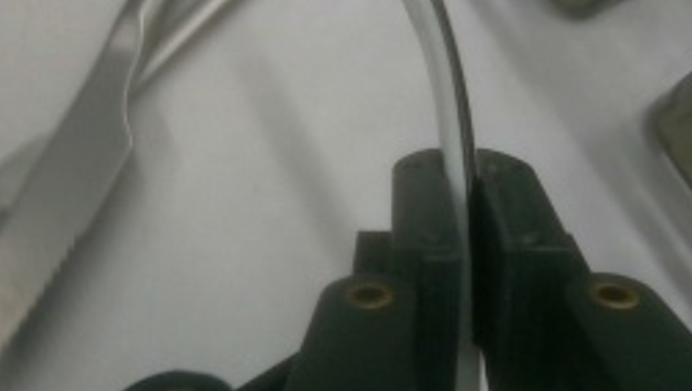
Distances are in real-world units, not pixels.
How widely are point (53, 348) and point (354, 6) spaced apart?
0.407 ft

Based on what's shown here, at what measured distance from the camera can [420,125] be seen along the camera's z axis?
0.570ft

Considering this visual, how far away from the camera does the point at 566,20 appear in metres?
0.182

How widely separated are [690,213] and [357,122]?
0.102m

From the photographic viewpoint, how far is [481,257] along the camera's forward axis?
0.274ft

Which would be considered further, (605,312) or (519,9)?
(519,9)

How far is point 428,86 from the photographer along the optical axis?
176mm

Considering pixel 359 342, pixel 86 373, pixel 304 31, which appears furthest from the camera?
pixel 304 31

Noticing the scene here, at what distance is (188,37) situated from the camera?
0.178 metres

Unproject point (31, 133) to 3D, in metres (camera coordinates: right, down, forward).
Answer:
(-0.085, -0.017, 0.172)

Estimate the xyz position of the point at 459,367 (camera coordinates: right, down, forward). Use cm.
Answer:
(1.6, 2.4, 8.5)

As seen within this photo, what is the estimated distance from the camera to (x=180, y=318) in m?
0.161

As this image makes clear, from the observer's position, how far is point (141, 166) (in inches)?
6.69

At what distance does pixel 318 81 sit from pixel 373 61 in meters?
0.018

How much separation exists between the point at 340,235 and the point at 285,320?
1.04 inches

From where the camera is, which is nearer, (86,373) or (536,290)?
(536,290)

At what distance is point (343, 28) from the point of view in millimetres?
181
